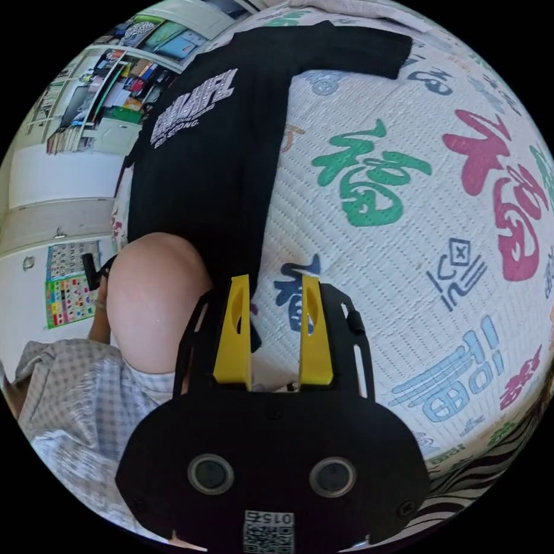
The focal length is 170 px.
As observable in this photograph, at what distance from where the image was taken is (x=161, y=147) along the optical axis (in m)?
0.267

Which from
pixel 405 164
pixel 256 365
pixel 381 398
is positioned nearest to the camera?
pixel 405 164

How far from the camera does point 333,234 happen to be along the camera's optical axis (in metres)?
0.177

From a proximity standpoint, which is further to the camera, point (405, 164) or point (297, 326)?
point (297, 326)

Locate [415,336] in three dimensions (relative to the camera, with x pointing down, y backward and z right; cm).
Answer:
(6.9, -15.0, 16.3)

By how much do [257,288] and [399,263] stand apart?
0.598ft

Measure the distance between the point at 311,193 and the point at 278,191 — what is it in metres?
0.043

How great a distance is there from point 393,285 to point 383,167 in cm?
12.7

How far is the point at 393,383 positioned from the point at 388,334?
0.265ft

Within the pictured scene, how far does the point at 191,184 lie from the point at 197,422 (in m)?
0.313

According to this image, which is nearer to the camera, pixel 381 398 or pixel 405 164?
pixel 405 164

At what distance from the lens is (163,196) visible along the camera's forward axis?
276 millimetres

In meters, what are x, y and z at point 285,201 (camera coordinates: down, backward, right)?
(-0.092, -0.193, 0.010)

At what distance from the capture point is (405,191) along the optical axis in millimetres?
130

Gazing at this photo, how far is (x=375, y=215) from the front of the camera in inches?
5.93

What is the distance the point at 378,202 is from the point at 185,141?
0.348 meters

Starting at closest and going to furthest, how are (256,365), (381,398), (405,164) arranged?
1. (405,164)
2. (381,398)
3. (256,365)

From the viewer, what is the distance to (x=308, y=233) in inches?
7.49

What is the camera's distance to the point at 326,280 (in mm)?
190

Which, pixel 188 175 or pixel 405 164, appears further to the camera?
pixel 188 175

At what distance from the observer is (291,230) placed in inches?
7.80

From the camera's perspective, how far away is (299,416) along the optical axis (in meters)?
0.042

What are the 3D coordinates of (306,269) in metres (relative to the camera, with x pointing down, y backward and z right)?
(-0.009, -0.200, 0.035)
